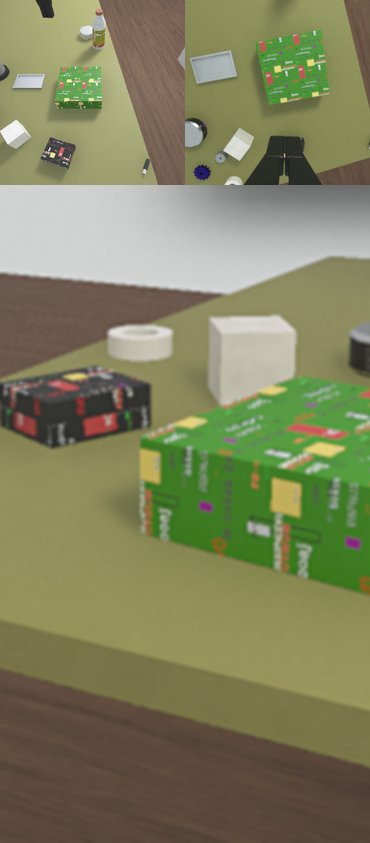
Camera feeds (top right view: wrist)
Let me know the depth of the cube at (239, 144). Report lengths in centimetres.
about 41.8cm

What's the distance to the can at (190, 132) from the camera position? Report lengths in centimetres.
about 44.0cm

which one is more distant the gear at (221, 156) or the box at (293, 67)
the gear

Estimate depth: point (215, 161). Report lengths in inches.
about 19.5in

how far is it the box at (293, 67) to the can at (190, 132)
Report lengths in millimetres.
about 358mm

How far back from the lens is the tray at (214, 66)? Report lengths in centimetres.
about 43.3cm

